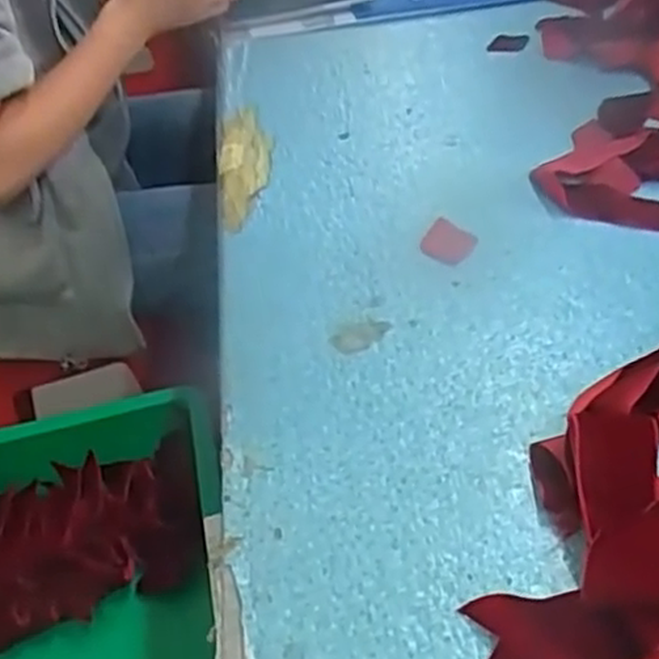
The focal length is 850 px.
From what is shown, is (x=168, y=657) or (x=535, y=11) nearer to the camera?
(x=168, y=657)

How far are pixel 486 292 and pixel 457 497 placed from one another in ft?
0.528

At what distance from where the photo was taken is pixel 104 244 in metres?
0.869

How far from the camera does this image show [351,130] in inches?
27.58

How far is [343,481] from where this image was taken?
41.7cm

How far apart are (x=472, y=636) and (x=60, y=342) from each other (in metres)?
0.650

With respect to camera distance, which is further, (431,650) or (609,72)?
(609,72)

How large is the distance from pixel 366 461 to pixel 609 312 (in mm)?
180

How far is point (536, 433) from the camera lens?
42.7 centimetres

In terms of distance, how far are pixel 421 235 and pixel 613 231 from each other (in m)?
0.131

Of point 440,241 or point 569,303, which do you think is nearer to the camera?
point 569,303

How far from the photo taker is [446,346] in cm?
48.8

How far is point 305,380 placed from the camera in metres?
0.479

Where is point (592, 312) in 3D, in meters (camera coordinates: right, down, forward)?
(0.157, -0.010, 0.493)

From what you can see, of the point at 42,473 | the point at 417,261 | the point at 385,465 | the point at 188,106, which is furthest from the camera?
the point at 188,106

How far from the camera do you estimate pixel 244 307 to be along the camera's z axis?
0.543 metres

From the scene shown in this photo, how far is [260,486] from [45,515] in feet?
1.121

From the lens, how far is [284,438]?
445 millimetres

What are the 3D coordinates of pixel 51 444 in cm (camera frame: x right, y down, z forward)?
(-21.9, 9.3, 71.9)

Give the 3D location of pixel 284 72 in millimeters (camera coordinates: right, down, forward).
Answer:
(-38, -236, 804)

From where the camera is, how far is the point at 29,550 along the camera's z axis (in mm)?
675

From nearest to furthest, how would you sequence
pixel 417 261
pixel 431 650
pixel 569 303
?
pixel 431 650 → pixel 569 303 → pixel 417 261

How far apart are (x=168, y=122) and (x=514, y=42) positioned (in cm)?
41.5
